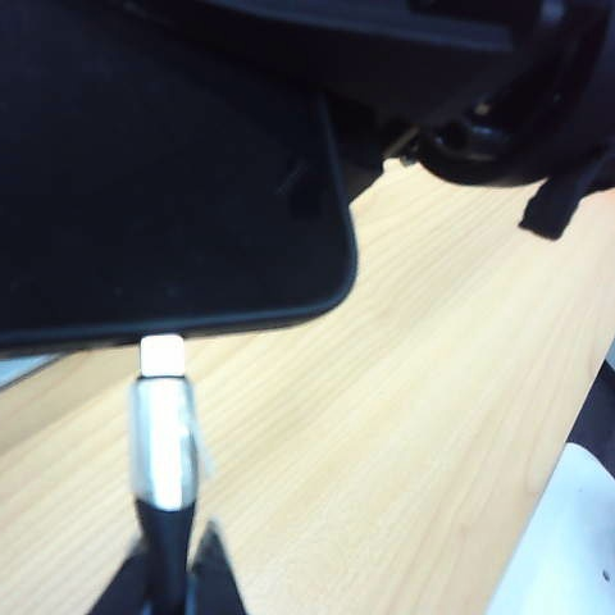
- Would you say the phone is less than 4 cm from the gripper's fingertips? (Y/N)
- N
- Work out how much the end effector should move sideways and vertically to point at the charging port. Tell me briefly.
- Shift 0.2 cm to the left and 3.5 cm up.
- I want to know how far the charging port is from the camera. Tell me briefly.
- The camera is 8.7 cm from the charging port.
